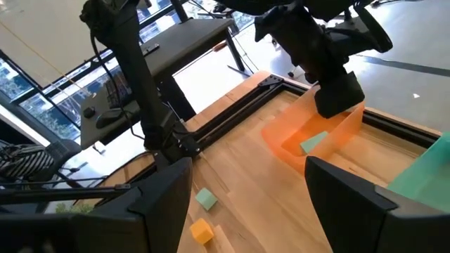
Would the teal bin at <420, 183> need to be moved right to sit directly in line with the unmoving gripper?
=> nope
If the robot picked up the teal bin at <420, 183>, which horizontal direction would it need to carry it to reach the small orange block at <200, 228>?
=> left
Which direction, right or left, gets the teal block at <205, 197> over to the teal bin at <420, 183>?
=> right
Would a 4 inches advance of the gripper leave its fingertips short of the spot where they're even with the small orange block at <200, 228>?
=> yep
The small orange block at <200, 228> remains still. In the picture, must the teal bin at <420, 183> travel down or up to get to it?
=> down
